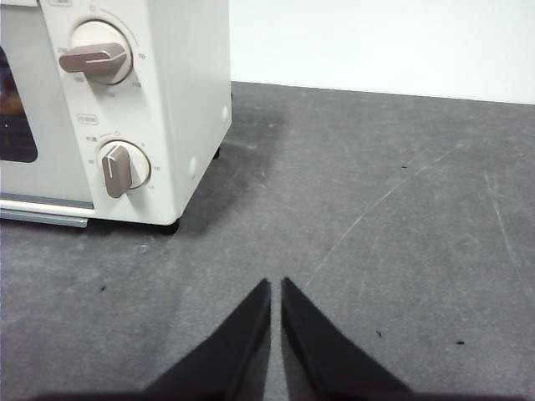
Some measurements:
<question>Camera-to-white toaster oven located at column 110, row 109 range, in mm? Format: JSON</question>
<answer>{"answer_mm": 240}</answer>
